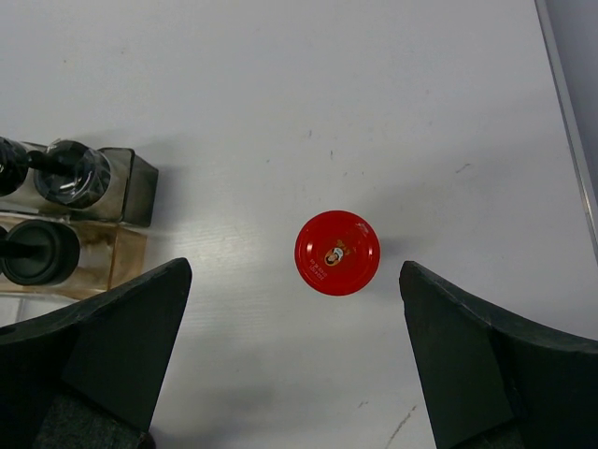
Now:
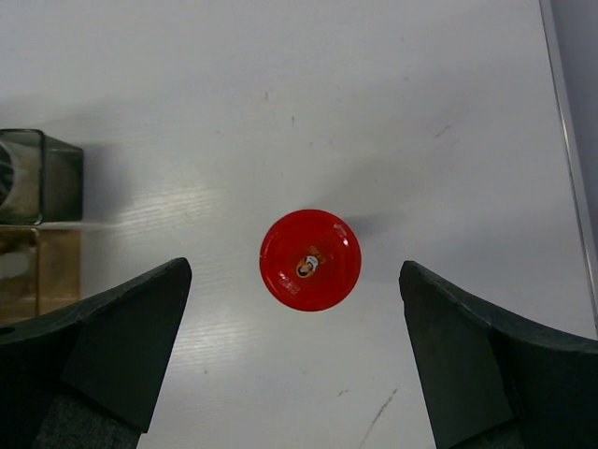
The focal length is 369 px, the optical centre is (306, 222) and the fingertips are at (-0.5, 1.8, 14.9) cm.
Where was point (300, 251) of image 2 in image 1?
[329, 243]
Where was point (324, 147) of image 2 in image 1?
[357, 177]
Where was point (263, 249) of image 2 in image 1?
[299, 240]
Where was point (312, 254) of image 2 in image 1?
[339, 246]
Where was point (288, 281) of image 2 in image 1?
[317, 267]
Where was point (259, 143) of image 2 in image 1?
[301, 171]
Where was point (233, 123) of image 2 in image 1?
[280, 154]
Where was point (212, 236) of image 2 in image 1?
[255, 246]
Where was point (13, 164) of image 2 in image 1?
[111, 171]
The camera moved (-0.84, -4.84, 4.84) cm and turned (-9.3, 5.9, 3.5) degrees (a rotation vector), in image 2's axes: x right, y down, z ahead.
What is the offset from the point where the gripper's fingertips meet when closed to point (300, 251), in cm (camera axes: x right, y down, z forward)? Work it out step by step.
Same point in image 1: (329, 243)
Lens distortion: small
With the camera's turn undone = (329, 243) rotated by (9.3, -5.9, -3.5) degrees = (290, 183)
Disparity in y = 183 - 251 = -68 px
Pixels from centre = 183 - 222 = -39 px
Depth = (focal length * move down - pixels from centre * move ahead) / disparity = (369 * (-4.84) - (-39) * 4.84) / (-68) = (-1785.96 - (-188.76)) / (-68) = -1597.2 / (-68) = 23.5 cm
Right of the camera = (x - centre x) * depth / focal length = (300 - 306) * 23.5 / 369 = -0.4 cm
Down from the camera = (y - centre y) * depth / focal length = (251 - 222) * 23.5 / 369 = 1.8 cm
From the fingertips = (right, down, depth) - fingertips = (-0.4, 1.8, 23.5) - (-0.5, 1.8, 14.9) = (0.1, 0.0, 8.6) cm
Would the fingertips close on that exact spot? no
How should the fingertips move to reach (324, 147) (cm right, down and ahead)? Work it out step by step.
Same point in image 1: (357, 177)
Lens distortion: small
With the camera's turn undone = (357, 177) rotated by (9.3, -5.9, -3.5) degrees = (315, 113)
Disparity in y = 113 - 147 = -34 px
Pixels from centre = 113 - 222 = -109 px
Depth = (focal length * move down - pixels from centre * move ahead) / disparity = (369 * (-4.84) - (-109) * 4.84) / (-34) = (-1785.96 - (-527.56)) / (-34) = -1258.4 / (-34) = 37.0 cm
Right of the camera = (x - centre x) * depth / focal length = (324 - 306) * 37.0 / 369 = 1.8 cm
Down from the camera = (y - centre y) * depth / focal length = (147 - 222) * 37.0 / 369 = -7.5 cm
From the fingertips = (right, down, depth) - fingertips = (1.8, -7.5, 37.0) - (-0.5, 1.8, 14.9) = (2.3, -9.3, 22.1) cm
Would the fingertips close on that exact spot? no
